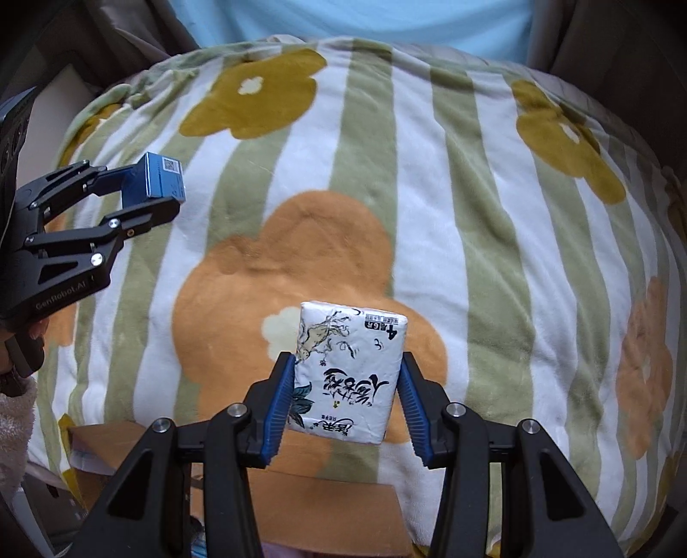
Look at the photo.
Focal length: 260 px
(1) the depth at the white tissue pack at pixel (350, 369) (centimetres)? Digits only.
Solution: 10.5
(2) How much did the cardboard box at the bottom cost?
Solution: Can't tell from the photo
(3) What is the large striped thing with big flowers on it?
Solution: A blanket or bed cover
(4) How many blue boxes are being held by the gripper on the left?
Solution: The gripper on the left is holding one blue box.
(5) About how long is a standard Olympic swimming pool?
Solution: An Olympic swimming pool is 50 metres long.
